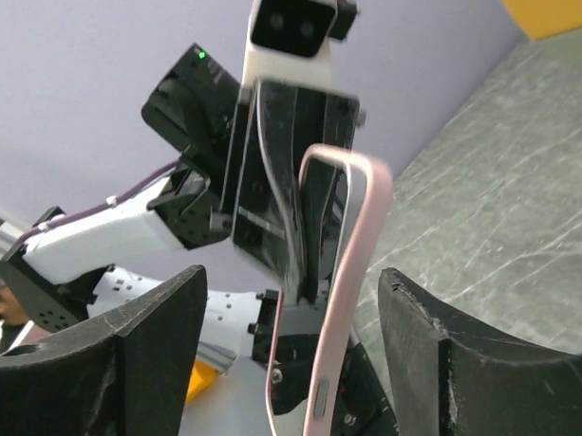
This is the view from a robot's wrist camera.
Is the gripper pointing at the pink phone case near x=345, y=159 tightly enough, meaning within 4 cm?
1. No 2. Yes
2
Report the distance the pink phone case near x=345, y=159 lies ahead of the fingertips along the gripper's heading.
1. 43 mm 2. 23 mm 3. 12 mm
1
